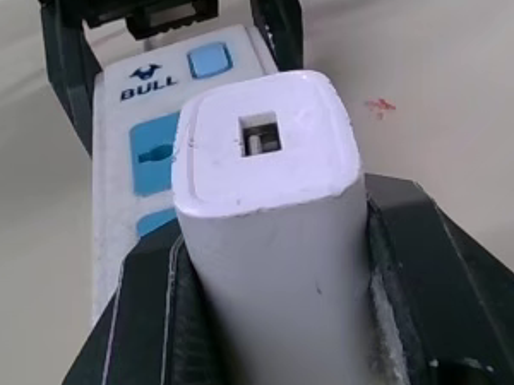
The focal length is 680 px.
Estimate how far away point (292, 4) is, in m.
0.222
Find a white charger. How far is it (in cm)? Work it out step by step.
Position in the image: (268, 182)
Edge pixels: (206, 291), (367, 259)
Span in the image = sqrt((367 - 206)^2 + (291 - 259)^2) = 164 px
True span ≈ 1.9 cm
Depth = focal length * true span / span in the image = 680 * 1.9 / 164 = 7.9 cm
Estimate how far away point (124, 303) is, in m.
0.073
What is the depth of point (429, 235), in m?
0.073
